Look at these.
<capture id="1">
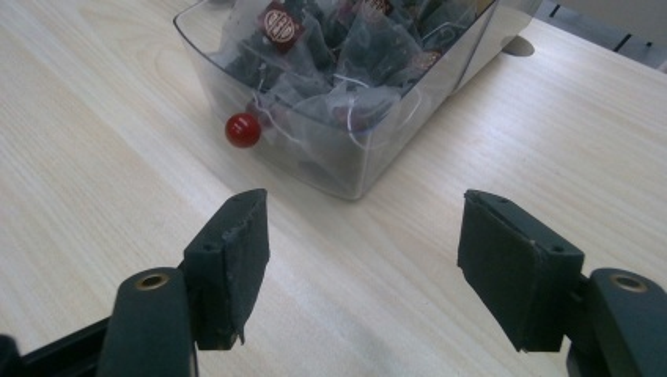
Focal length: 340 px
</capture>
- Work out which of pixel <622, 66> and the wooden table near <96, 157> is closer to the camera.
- The wooden table near <96, 157>
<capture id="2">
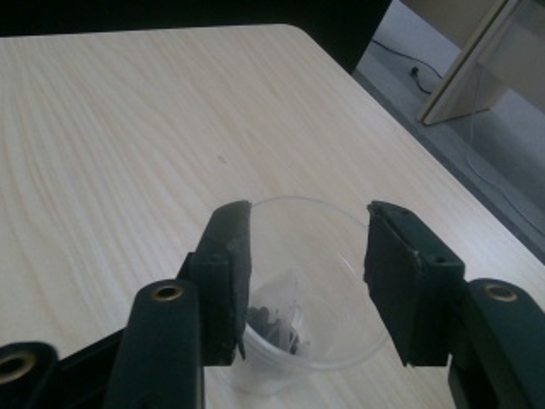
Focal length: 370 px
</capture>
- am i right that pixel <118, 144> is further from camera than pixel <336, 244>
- Yes
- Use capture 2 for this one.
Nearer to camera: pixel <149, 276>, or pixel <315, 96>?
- Pixel <149, 276>
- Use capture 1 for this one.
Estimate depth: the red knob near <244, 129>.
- About 16.6 centimeters
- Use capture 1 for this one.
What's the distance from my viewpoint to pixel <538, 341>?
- About 7.1 centimeters
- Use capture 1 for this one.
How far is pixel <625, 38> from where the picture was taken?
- About 160.8 centimeters
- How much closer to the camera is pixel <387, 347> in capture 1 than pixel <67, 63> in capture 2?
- 16.9 centimeters
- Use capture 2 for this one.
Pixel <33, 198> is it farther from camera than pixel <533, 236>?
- No
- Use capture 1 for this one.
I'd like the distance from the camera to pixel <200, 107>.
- About 22.1 centimeters
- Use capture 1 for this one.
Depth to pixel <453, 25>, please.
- About 20.6 centimeters
